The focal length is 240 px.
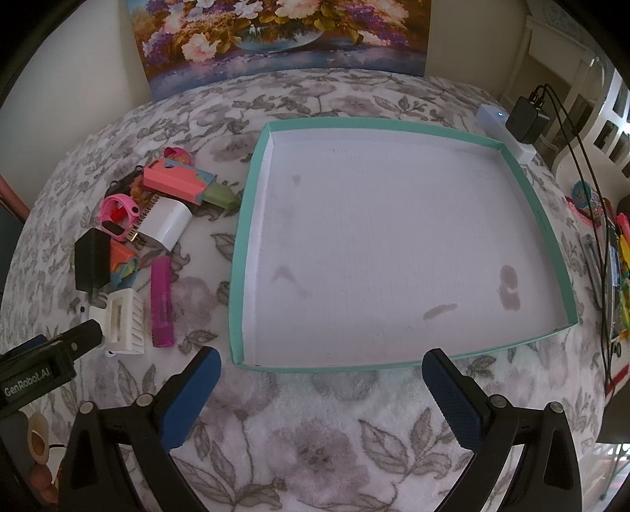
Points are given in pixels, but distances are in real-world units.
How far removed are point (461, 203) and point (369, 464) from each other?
238 millimetres

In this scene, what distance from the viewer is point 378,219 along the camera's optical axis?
0.195 m

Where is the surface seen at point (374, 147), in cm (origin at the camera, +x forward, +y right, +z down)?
(22.9, 5.9, -13.9)

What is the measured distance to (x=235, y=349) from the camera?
0.441ft

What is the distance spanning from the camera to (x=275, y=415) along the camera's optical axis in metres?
0.144

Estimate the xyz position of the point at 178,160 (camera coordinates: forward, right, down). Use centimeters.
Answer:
(20.6, -15.1, -12.6)

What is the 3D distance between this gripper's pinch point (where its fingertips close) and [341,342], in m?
0.036

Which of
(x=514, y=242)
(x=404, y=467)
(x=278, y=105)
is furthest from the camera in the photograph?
(x=278, y=105)

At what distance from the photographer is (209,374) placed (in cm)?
9.2

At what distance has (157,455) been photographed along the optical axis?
0.040 metres

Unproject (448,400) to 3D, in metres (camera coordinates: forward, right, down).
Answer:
(0.076, 0.051, 0.048)

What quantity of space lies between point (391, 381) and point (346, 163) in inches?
7.81

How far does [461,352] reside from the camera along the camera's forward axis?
152 millimetres

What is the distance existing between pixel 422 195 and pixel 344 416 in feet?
0.649

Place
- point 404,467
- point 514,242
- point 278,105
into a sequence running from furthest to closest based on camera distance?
point 278,105 > point 514,242 > point 404,467

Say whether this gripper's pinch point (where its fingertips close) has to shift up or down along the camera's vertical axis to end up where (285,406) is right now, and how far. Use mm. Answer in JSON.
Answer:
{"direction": "down", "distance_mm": 51}

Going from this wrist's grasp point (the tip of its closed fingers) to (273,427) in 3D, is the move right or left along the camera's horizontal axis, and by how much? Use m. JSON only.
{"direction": "left", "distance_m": 0.033}

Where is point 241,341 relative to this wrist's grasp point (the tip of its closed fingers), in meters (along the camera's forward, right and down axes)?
(0.015, -0.051, 0.004)

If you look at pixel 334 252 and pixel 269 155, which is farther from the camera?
pixel 269 155

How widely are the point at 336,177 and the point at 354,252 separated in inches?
3.23

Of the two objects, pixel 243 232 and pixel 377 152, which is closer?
pixel 243 232

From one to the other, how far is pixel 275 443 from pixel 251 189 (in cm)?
19.3

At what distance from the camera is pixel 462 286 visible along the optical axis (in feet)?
0.560

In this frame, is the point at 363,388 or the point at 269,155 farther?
the point at 269,155

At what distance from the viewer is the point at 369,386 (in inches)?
5.91

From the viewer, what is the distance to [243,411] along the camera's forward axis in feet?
0.477

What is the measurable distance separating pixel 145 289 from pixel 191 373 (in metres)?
0.156
